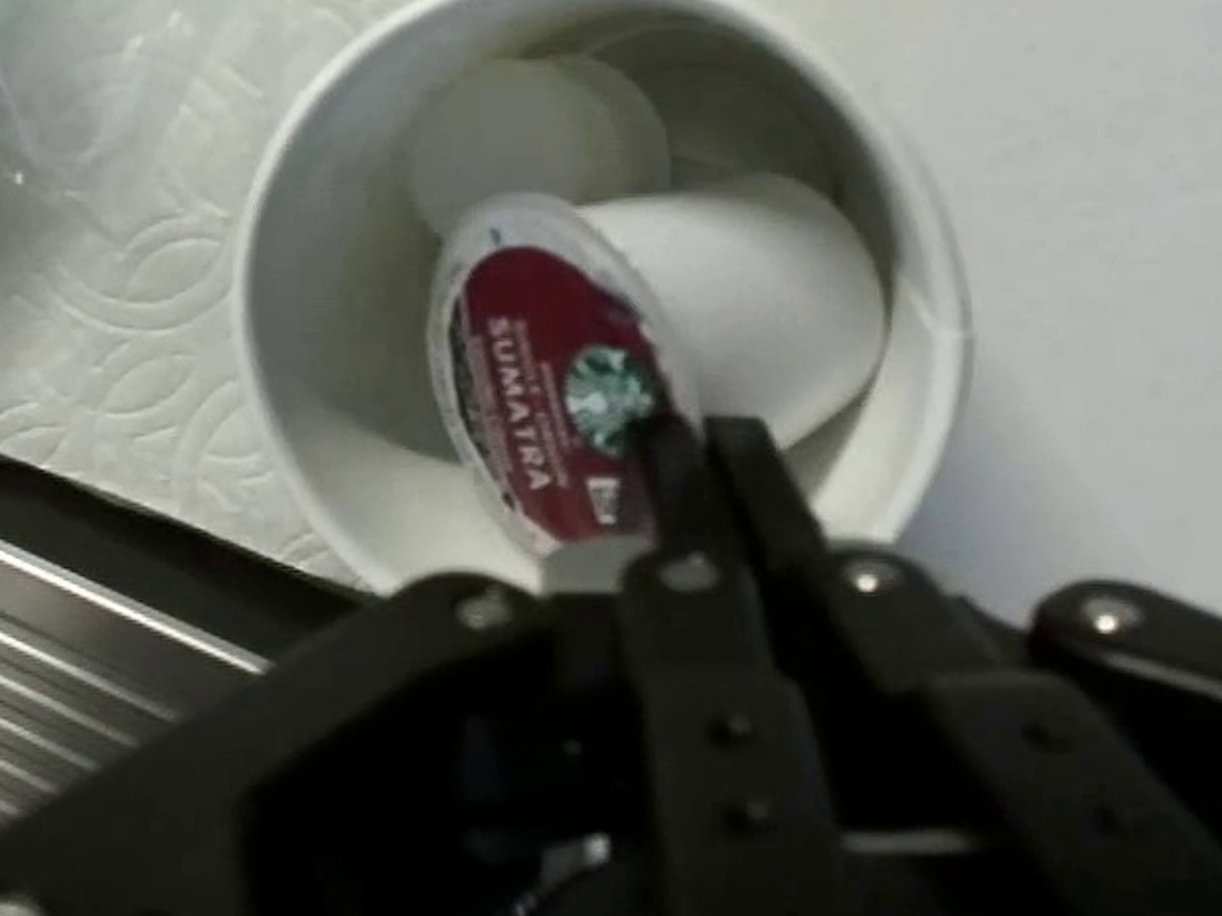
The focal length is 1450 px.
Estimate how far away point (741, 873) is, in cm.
8.3
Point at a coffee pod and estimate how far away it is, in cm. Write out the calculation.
Position in the image: (686, 303)
Endpoints: (437, 395), (883, 291)
Apparent size = √((883 − 437)² + (395 − 291)²) = 458 px
Physical size ≈ 5.8 cm
Distance = focal length × physical size ÷ apparent size = 1450 × 5.8 ÷ 458 = 18.4 cm
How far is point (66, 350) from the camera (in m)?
0.336
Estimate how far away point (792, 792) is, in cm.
9.2
